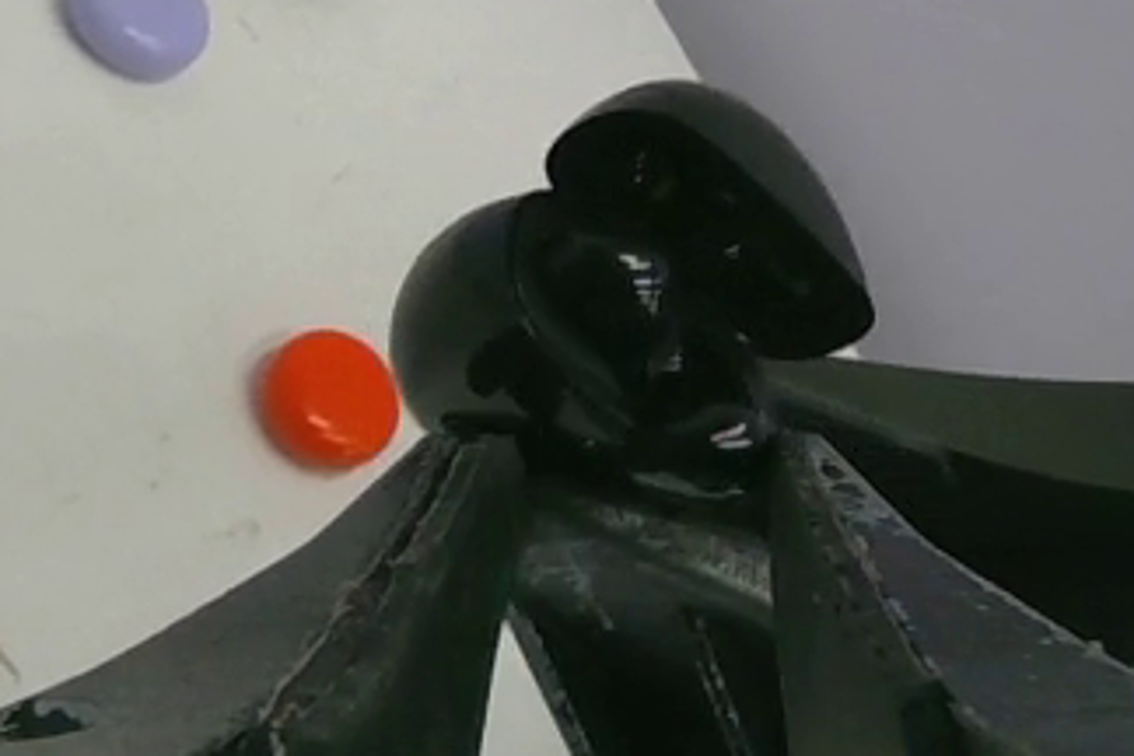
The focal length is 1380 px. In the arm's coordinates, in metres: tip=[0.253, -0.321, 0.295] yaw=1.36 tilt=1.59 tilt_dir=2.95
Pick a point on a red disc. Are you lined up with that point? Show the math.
Red disc: at (327, 386)
Going straight down, the gripper lands at: (624, 465)
Error right in the picture ≈ 0.088 m, ignoring height (the point only appears left of the landing spot because of the viewpoint)
Error up in the picture ≈ 0.193 m
Picture right, in the arm's axes = (cos(yaw), sin(yaw)) = (cos(1.36), sin(1.36)) = (0.209, 0.978)
Picture up, in the arm's axes = (-sin(yaw), cos(yaw)) = (-0.978, 0.209)
Move = error right × picture right + error up × picture up = 0.088 × (0.209, 0.978) + 0.193 × (-0.978, 0.209) = (-0.170, 0.126) m
New position = tip + move = (0.253, -0.321) + (-0.170, 0.126) = (0.083, -0.195) m
Length of the move = √((-0.170)² + 0.126²) = 0.212 m
Lined up (within 0.02 m)? 0.212 ≥ 0.02, so no
